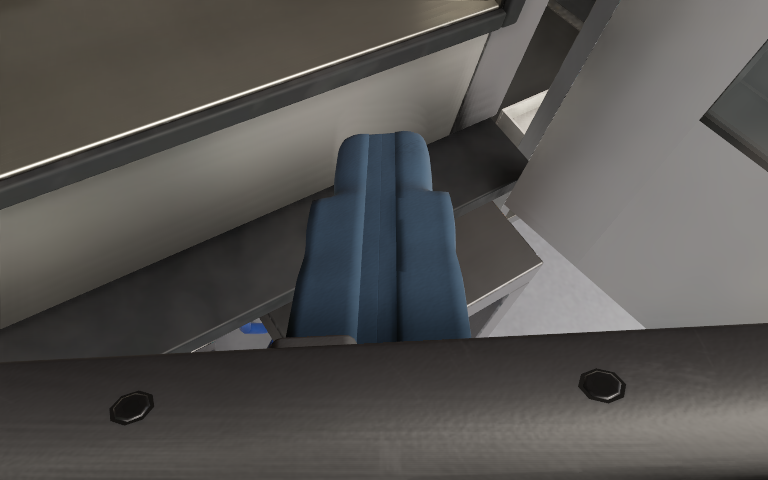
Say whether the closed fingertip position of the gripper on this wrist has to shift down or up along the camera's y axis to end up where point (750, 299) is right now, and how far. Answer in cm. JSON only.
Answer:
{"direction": "down", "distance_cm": 5.2}

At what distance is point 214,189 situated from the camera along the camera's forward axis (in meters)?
0.405

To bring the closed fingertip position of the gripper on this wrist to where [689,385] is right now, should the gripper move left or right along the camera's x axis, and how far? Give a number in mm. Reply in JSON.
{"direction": "right", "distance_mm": 31}

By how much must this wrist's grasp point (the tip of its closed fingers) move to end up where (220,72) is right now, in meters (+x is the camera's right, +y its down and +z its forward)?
(-0.087, -0.072, 0.194)

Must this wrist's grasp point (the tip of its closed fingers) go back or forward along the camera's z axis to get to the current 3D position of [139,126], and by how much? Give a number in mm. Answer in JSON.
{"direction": "forward", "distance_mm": 166}

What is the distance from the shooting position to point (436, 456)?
65 millimetres

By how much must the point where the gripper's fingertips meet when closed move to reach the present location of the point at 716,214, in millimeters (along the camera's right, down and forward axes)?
(189, 3, 220)

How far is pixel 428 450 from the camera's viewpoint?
0.065m

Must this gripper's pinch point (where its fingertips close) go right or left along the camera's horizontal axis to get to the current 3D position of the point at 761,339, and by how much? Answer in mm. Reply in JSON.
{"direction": "right", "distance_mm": 41}

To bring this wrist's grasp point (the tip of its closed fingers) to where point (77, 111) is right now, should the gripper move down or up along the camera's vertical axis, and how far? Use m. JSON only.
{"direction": "up", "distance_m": 0.046}

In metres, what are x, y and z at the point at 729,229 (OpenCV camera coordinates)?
(0.196, -0.006, 0.382)

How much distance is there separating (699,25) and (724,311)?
182 millimetres

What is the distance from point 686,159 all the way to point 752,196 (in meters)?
0.039

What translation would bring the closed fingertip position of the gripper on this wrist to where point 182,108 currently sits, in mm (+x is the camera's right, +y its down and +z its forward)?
(-102, -49, 177)

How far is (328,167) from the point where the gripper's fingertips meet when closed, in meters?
0.305

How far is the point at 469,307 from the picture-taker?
1.912ft

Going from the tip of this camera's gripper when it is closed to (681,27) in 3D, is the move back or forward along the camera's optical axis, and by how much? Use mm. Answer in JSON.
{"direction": "forward", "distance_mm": 174}

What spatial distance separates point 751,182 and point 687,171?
1.35 inches

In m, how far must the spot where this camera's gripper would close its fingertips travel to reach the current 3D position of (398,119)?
0.312

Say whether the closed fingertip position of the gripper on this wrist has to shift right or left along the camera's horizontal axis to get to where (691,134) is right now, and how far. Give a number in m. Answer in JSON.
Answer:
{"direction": "right", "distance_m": 0.167}
